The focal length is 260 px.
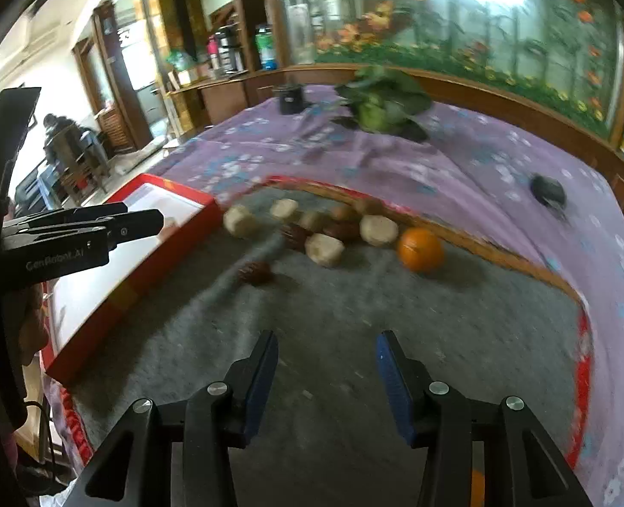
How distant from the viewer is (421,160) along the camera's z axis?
12.51 inches

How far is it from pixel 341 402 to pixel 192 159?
1.512 feet

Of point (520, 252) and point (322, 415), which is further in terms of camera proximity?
point (520, 252)

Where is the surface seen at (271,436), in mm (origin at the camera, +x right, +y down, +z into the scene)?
(-27, 112, 133)

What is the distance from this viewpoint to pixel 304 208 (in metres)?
0.267

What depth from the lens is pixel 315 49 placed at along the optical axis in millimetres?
1132

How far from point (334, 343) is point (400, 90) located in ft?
1.174

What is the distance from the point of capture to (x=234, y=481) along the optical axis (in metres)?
0.113

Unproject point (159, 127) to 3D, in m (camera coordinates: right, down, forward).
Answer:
(-2.356, -1.977, 3.256)

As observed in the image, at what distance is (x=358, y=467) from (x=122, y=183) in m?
3.266

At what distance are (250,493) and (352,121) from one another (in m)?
0.508

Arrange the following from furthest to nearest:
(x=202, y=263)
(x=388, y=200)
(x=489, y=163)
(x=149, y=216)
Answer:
(x=489, y=163)
(x=388, y=200)
(x=202, y=263)
(x=149, y=216)

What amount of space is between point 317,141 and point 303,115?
144 millimetres

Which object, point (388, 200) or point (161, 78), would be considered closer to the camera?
point (388, 200)

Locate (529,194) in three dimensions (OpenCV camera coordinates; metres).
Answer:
(0.293, -0.087, 0.262)

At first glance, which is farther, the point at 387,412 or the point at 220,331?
the point at 220,331

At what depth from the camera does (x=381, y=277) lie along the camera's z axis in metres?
0.204

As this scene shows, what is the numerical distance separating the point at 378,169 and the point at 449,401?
0.943ft

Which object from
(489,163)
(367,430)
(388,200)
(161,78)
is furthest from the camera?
(161,78)

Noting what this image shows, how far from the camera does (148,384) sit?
159mm

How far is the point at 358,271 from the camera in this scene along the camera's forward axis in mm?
211

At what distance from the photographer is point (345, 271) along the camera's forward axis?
21.2 centimetres

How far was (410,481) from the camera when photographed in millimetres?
103
